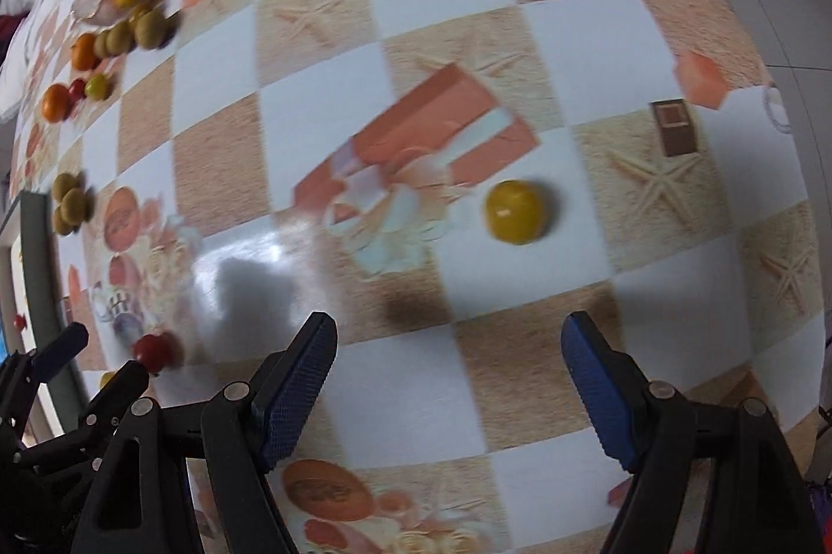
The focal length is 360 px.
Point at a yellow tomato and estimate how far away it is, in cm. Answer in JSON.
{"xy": [514, 212], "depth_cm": 12.3}
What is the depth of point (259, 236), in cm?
15.1
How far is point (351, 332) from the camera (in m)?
0.145
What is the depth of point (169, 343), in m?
0.155
